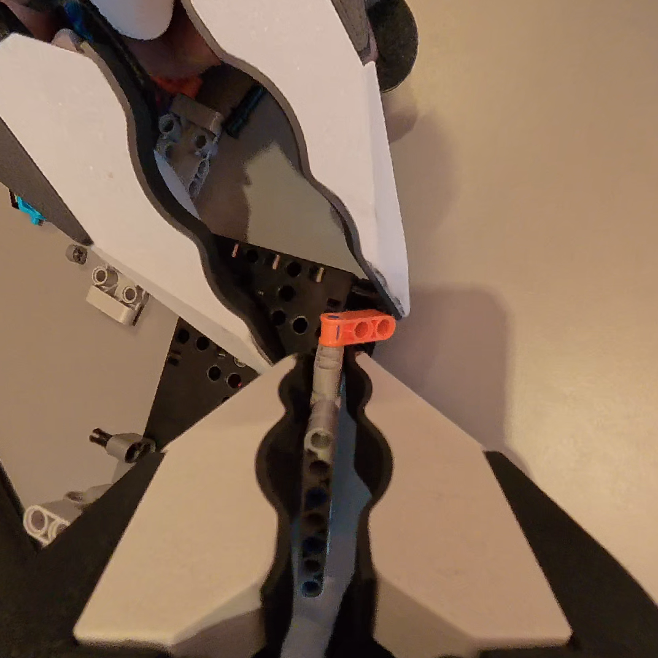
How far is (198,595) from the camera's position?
0.205ft

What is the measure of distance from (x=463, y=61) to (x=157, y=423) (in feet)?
0.52

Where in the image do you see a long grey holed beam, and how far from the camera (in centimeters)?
[318, 491], 12.8 centimeters

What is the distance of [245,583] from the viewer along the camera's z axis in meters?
0.06

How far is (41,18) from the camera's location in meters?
0.13

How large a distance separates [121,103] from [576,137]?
130mm

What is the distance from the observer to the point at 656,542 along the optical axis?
0.14 metres

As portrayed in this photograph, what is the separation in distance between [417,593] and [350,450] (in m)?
0.11

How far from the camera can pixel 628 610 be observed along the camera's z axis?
6.2 centimetres

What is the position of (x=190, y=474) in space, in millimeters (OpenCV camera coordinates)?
(-25, 27, 85)

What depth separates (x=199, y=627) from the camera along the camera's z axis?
0.06 m

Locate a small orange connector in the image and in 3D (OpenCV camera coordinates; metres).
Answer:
[358,331], at (0.008, 0.002, 0.146)

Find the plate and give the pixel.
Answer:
[291,286]

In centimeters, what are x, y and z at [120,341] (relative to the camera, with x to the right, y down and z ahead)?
(-8.9, 0.8, 21.0)

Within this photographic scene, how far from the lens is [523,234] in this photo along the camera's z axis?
16.4cm

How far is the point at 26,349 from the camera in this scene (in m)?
0.23
